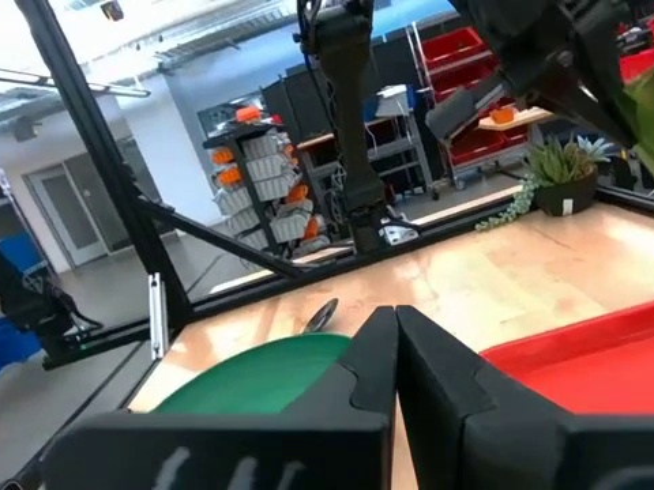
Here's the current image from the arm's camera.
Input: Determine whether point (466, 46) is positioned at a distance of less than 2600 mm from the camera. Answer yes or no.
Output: No.
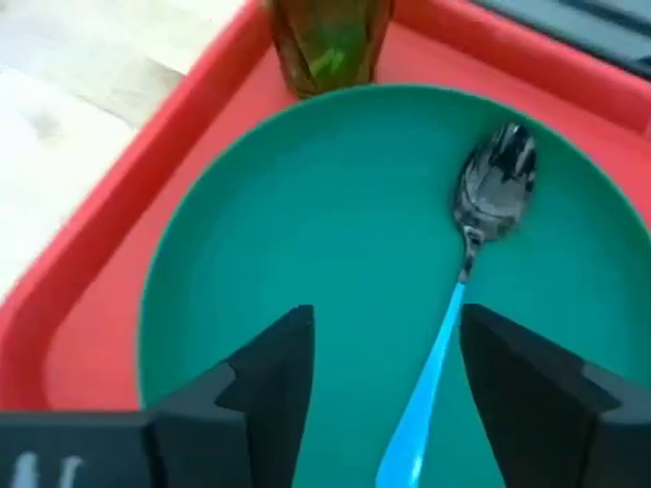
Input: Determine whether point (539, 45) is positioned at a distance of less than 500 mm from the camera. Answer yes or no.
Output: Yes.
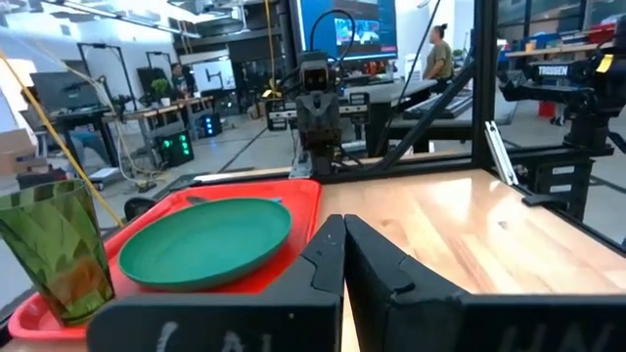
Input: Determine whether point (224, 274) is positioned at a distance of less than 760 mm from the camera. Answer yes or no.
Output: Yes.
